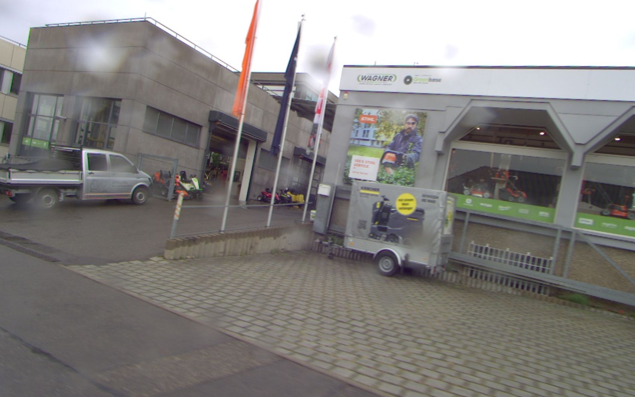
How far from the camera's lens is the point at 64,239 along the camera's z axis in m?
9.30

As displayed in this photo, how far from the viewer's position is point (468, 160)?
62.8 feet

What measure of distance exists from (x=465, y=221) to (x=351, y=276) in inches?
177

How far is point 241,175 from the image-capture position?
29357 mm

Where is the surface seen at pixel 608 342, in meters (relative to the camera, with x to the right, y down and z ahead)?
(4.95, 2.36, 6.97)

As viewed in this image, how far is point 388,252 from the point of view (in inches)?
437

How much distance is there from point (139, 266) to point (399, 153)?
8667 mm

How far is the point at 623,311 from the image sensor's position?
10.1 metres

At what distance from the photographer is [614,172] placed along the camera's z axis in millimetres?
18287

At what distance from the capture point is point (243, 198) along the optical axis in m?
27.1

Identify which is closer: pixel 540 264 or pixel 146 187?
pixel 540 264

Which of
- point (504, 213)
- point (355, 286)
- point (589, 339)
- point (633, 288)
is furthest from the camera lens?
point (504, 213)

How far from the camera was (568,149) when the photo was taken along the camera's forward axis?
11.3 m

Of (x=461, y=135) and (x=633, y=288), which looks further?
(x=461, y=135)

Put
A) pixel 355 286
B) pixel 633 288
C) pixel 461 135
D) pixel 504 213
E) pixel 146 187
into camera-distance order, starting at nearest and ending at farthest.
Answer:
pixel 355 286 → pixel 633 288 → pixel 504 213 → pixel 461 135 → pixel 146 187

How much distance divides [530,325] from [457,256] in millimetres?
4775

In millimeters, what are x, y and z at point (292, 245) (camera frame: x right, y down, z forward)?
(-790, 1424, 12986)

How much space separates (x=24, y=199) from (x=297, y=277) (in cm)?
1080

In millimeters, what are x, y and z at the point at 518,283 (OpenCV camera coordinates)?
(5793, 2369, 11854)

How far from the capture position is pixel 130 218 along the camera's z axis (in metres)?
13.0

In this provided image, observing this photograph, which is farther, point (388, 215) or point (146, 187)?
point (146, 187)

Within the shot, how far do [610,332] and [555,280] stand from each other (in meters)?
3.31

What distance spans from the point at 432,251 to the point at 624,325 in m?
4.23
